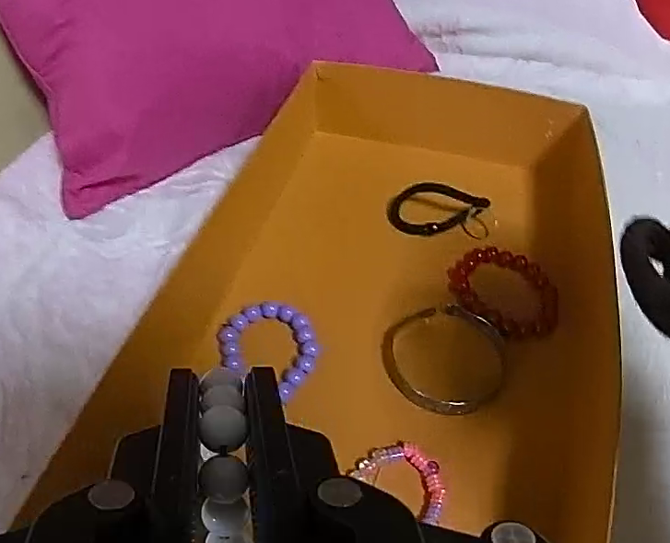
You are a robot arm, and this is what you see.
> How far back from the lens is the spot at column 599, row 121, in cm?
49.4
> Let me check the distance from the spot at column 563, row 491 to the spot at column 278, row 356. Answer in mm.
154
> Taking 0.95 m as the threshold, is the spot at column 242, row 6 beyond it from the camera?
no
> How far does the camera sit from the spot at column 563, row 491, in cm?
22.7
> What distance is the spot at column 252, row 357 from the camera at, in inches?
11.0
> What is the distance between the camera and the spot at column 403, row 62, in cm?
52.3
